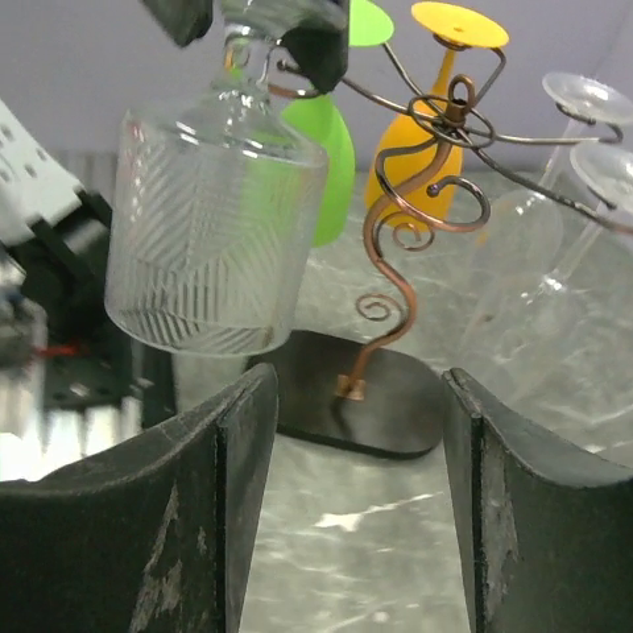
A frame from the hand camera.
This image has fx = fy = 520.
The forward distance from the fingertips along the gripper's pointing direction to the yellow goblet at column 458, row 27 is 32 cm.
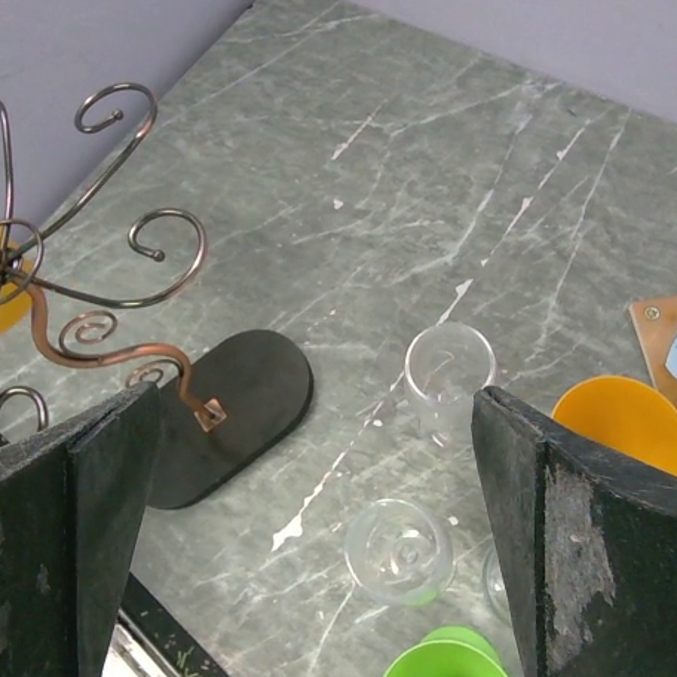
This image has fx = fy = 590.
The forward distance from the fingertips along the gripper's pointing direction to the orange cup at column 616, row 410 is 12 cm.
